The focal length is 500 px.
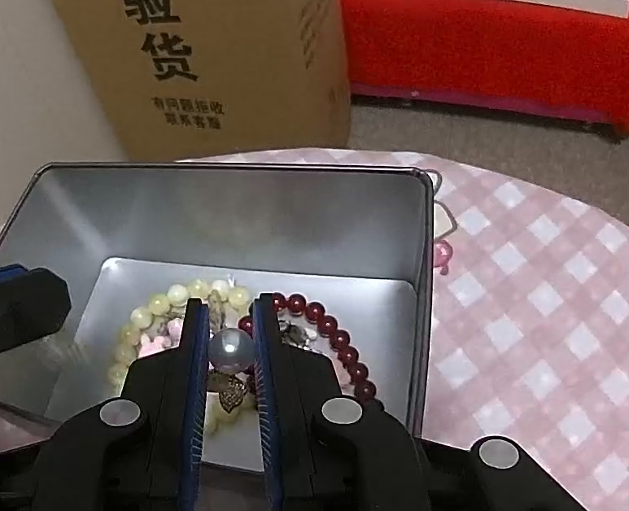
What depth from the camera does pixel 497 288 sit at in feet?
0.65

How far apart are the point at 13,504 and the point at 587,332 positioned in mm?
197

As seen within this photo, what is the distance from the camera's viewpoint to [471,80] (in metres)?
1.10

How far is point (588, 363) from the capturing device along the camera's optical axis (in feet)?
0.57

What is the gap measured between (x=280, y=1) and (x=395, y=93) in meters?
0.58

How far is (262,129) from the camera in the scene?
2.953ft

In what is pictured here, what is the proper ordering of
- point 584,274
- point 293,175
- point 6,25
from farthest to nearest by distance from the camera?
point 6,25
point 584,274
point 293,175

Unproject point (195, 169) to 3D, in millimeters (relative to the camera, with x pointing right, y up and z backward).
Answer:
(-39, 28, -161)

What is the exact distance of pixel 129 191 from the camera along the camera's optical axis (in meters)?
0.17

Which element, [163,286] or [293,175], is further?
[163,286]

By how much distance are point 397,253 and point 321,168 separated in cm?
5.0

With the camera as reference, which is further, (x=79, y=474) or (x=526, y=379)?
(x=526, y=379)

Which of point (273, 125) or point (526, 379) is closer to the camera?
point (526, 379)

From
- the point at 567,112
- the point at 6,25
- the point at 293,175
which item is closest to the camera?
the point at 293,175

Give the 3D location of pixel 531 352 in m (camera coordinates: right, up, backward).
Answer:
(0.085, -0.039, -0.181)

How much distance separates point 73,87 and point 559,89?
1084 mm

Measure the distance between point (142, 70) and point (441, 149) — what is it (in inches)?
28.55

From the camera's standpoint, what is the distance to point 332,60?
97.0 centimetres

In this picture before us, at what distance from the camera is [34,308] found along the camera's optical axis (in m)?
0.12

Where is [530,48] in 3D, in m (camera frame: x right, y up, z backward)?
(0.500, 0.435, -0.979)

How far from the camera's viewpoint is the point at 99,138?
997 mm

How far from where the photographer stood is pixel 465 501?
2.81 inches

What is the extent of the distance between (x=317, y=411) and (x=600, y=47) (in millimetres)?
1154
